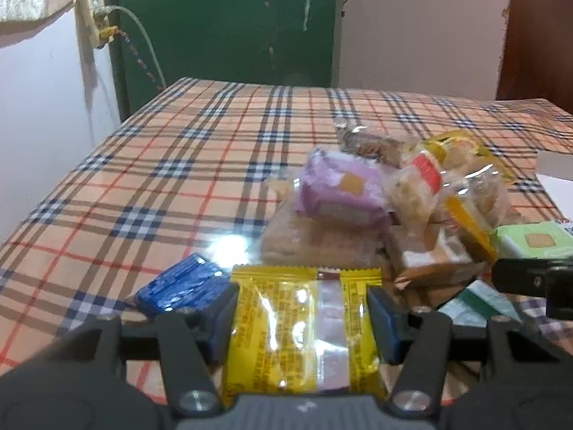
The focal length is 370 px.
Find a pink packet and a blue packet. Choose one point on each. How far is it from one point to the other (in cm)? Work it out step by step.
Pink packet: at (341, 187), depth ≈ 21.1 cm
Blue packet: at (194, 281), depth ≈ 19.0 cm
Gap across the image ≈ 9.7 cm
Depth gap = 21.1 − 19.0 = 2.1 cm
Straight-line distance = √(gap across the image² + depth gap²) = √(9.7² + 2.1²) = 9.9 cm
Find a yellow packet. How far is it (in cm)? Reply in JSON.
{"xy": [300, 326], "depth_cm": 12.4}
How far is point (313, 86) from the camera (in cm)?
84.7
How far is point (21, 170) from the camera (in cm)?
55.1
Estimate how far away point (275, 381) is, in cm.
10.7
